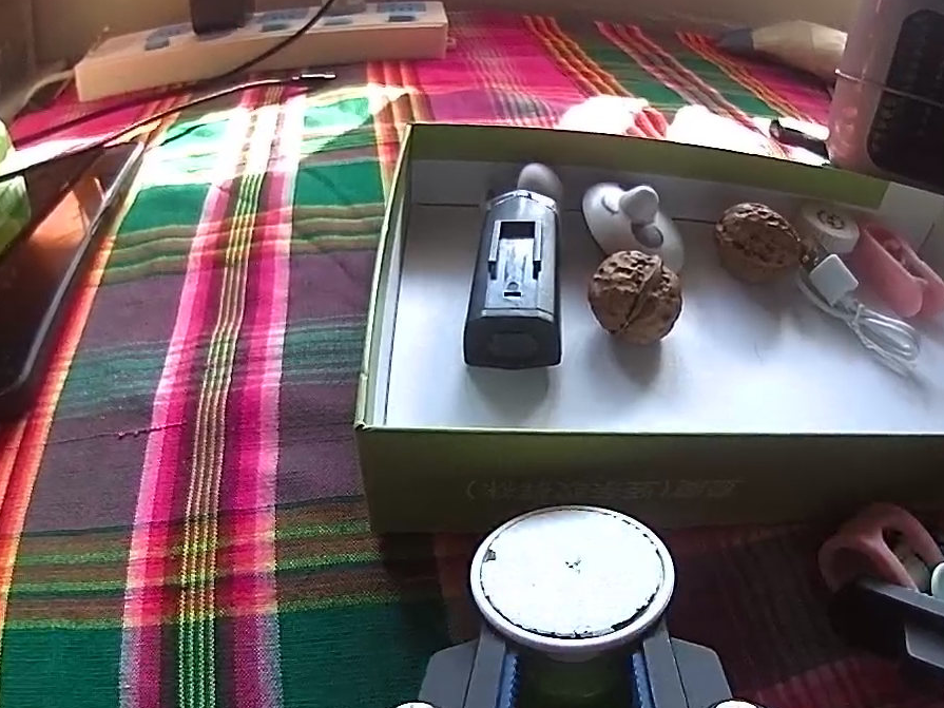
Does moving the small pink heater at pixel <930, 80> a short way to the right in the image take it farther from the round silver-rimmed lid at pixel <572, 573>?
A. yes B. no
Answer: A
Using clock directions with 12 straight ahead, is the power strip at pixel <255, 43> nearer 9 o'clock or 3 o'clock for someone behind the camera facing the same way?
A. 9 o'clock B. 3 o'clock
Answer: A
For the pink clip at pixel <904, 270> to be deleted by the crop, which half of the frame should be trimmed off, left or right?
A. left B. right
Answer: B
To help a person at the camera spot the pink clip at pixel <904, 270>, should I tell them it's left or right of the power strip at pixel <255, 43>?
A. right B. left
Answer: A
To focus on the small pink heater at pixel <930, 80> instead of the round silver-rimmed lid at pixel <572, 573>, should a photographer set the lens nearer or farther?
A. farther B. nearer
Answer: A
